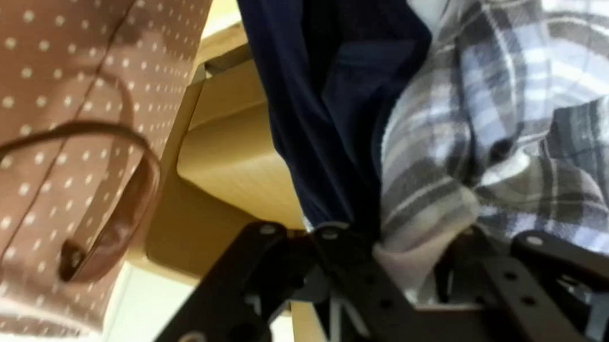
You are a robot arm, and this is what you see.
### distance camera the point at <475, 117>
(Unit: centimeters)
14.2 centimeters.

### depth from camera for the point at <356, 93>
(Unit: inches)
6.7 inches or so.

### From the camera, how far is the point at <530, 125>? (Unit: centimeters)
13.9 centimeters, roughly.

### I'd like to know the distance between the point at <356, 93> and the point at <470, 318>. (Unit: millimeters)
103 millimeters or so.

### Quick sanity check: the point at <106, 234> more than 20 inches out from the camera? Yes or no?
no

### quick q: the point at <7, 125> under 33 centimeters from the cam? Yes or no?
yes

